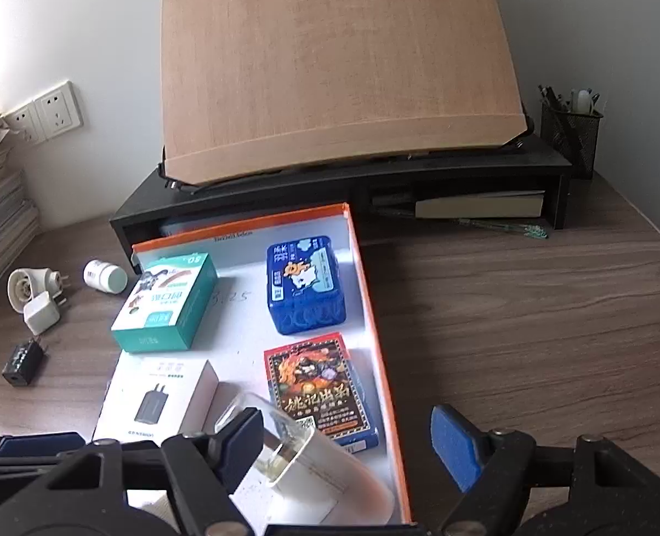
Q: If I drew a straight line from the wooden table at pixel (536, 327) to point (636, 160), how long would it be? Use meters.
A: 0.499 meters.
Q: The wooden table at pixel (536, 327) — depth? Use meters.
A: 0.291 meters.
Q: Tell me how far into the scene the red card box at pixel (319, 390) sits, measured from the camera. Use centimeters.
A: 25.0 centimeters.
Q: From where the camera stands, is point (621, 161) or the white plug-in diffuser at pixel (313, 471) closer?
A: The white plug-in diffuser at pixel (313, 471).
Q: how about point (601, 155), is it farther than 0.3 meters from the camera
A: Yep.
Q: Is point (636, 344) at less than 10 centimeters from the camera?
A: Nope.
